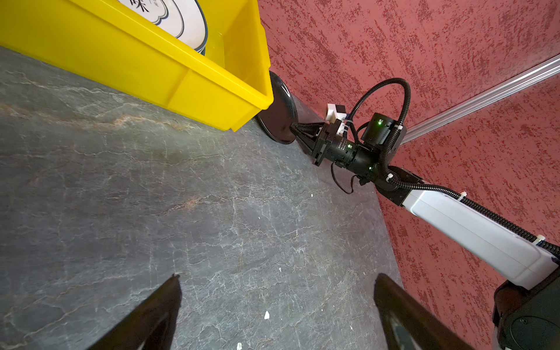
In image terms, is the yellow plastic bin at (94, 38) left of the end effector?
yes

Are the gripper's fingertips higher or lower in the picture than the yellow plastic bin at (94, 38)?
lower

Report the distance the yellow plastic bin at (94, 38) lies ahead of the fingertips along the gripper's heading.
14.0 cm

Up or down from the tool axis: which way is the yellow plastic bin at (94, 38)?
up

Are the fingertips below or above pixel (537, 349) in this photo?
above

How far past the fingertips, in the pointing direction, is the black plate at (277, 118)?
38.1 cm

